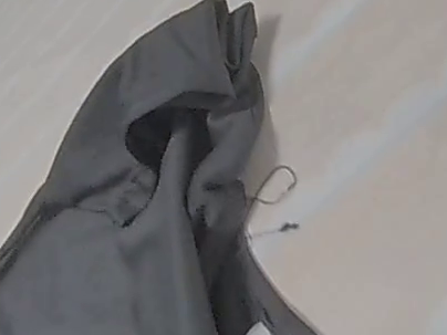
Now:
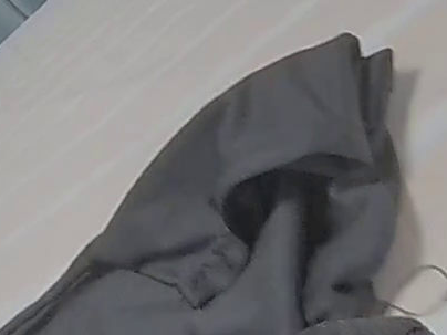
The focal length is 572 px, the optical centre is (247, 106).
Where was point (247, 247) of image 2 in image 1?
[154, 172]
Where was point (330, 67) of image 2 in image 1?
[199, 25]
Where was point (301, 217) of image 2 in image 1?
[189, 142]
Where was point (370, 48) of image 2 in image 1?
[234, 4]
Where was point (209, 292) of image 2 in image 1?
[131, 213]
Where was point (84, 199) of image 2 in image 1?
[33, 159]
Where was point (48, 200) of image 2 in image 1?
[3, 166]
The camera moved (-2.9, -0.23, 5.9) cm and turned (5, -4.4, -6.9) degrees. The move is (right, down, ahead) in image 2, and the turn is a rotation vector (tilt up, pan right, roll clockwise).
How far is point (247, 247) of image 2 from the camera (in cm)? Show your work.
In image 1: (154, 172)
Lens distortion: small
Corrected for the turn = (154, 172) rotated by (-5, 4.4, 6.9) degrees = (187, 213)
Parallax in x = 187 - 247 = -60 px
Pixels from centre = 187 - 247 = -60 px
Depth = (focal length * move right - pixels from centre * move ahead) / parallax = (572 * (-2.9) - (-60) * 5.9) / (-60) = (-1658.8 - (-354)) / (-60) = -1304.8 / (-60) = 21.7 cm
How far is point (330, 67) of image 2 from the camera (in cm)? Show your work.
In image 1: (199, 25)
Lens distortion: small
Corrected for the turn = (199, 25) rotated by (-5, 4.4, 6.9) degrees = (250, 73)
Parallax in x = 250 - 330 = -80 px
Pixels from centre = 250 - 247 = 3 px
Depth = (focal length * move right - pixels from centre * move ahead) / parallax = (572 * (-2.9) - 3 * 5.9) / (-80) = (-1658.8 - 17.7) / (-80) = -1676.5 / (-80) = 21.0 cm
